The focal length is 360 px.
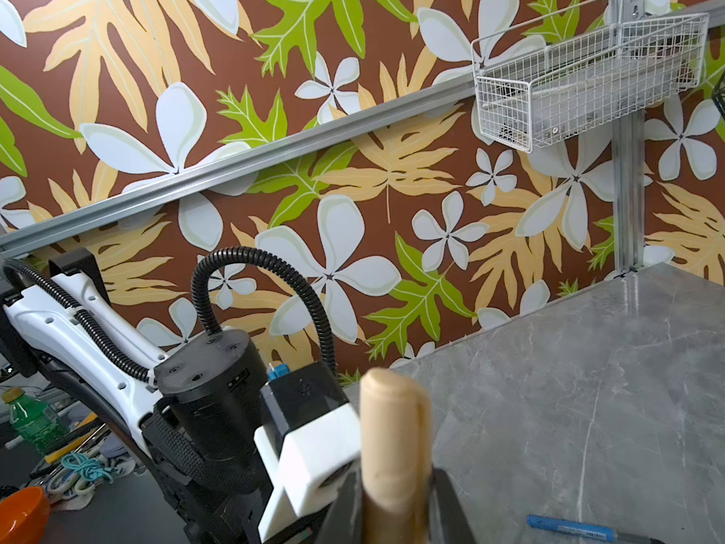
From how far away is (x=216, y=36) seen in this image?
0.527 meters

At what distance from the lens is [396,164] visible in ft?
2.017

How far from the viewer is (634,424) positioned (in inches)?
16.31

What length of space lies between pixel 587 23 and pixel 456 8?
0.229 meters

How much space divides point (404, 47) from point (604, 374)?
21.54 inches

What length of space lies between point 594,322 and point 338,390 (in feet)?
1.977

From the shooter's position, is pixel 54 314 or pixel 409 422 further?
pixel 54 314

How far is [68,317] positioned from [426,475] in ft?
1.225

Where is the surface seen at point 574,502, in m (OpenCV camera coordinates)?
(0.232, 0.235, 0.367)

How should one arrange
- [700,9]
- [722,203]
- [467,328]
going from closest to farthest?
[700,9] < [722,203] < [467,328]

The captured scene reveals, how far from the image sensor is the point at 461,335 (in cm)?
75.2

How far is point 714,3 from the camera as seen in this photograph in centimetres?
44.5

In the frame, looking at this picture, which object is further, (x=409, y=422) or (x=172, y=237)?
(x=172, y=237)

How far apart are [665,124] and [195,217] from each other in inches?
31.17

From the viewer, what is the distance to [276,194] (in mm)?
603

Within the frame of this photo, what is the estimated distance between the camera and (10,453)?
882 mm

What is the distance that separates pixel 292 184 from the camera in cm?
60.1

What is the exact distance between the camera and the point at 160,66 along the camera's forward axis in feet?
1.737

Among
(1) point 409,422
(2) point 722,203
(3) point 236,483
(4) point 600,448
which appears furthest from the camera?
(2) point 722,203

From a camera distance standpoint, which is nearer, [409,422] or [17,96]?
[409,422]

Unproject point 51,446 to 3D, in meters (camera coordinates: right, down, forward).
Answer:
(-0.582, 0.309, 0.715)

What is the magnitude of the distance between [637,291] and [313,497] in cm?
71.2

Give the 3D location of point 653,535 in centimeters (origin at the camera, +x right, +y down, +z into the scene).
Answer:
(28.0, 23.7, 31.6)
